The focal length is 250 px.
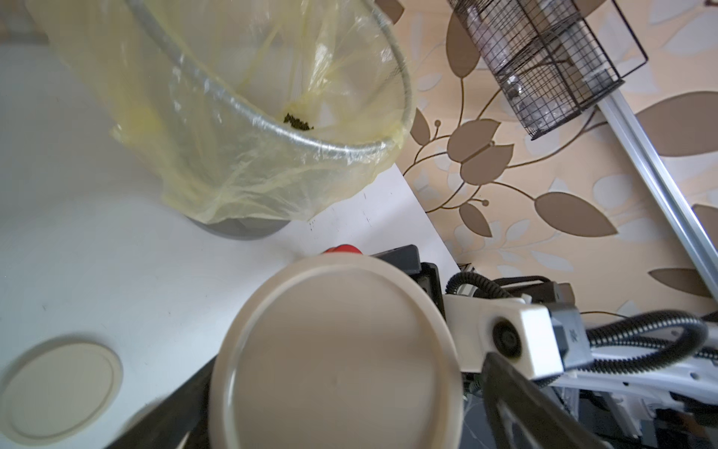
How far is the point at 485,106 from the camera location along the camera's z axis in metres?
0.575

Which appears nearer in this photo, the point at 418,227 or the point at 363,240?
the point at 363,240

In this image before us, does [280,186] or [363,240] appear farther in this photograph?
[363,240]

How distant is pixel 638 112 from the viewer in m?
0.429

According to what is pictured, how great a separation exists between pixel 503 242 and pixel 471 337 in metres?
0.581

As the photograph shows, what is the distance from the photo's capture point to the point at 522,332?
130 mm

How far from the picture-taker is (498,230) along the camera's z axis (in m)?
0.658

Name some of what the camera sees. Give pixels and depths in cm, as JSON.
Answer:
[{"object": "beige lid", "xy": [333, 357], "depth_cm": 8.1}]

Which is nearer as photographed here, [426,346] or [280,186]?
[426,346]

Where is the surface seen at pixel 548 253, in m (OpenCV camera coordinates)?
(0.458, 0.066, 0.605)

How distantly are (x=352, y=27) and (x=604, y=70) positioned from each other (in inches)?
16.99

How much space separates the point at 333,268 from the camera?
81 mm

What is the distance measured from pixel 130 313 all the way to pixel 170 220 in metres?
0.118

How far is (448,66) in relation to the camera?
1.939 feet

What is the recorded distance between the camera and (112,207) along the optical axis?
322 mm

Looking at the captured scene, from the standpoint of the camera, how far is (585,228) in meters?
0.539

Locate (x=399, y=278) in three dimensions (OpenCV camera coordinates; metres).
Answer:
(0.014, 0.017, 0.082)

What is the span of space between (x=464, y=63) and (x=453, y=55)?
3.3cm
